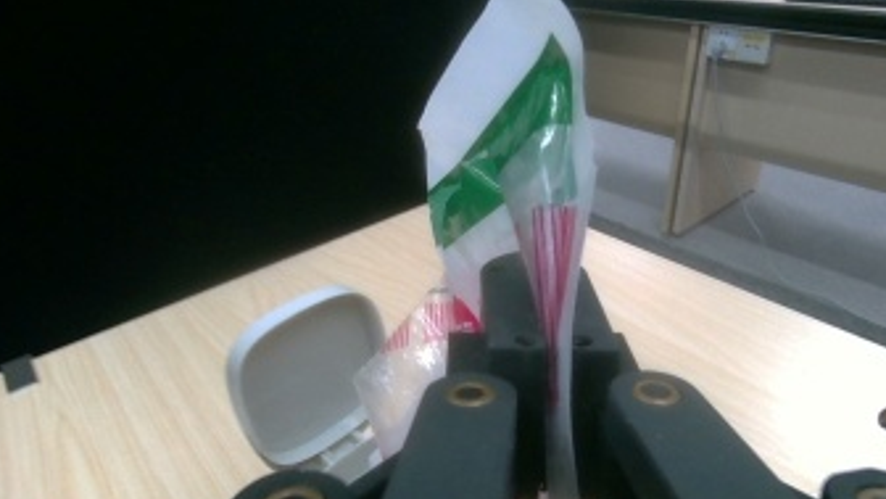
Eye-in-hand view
[INFO] the lid - width (cm): 7
